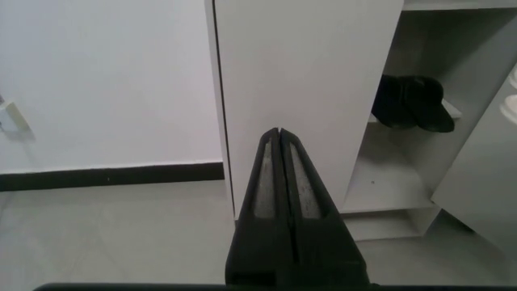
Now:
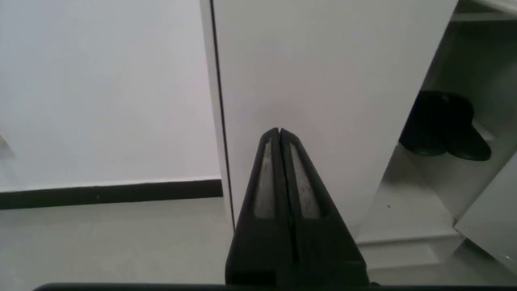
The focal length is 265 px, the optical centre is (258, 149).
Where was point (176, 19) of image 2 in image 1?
[181, 13]
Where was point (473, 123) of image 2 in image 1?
[443, 102]
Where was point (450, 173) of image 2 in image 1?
[426, 150]
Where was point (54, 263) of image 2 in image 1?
[70, 236]
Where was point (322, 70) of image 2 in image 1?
[302, 48]
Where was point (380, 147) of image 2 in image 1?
[356, 117]
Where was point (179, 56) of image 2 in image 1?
[184, 46]
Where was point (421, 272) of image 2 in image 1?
[403, 242]
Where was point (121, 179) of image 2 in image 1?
[130, 162]
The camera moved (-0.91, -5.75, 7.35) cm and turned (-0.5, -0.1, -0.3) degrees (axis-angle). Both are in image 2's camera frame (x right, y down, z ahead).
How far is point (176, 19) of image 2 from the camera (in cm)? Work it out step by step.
Same point in image 1: (181, 13)
Lens distortion: small
With the camera's turn undone = (181, 13) rotated by (0.5, 0.1, 0.3) degrees = (182, 10)
Parallax in y = 10 - 19 = -9 px, too small to triangulate
Estimated depth ~ 52.1 cm
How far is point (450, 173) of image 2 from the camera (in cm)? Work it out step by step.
Same point in image 1: (426, 150)
Lens distortion: small
With the camera's turn undone = (426, 150) rotated by (0.5, 0.1, 0.3) degrees = (427, 149)
Parallax in y = 149 - 173 = -24 px
Pixels from centre = 149 - 149 = 0 px
Depth = (focal length * move down - pixels from centre * move ahead) / parallax = (265 * (-5.75) - 0 * 7.35) / (-24) = (-1523.75 - 0) / (-24) = -1523.75 / (-24) = 63.5 cm
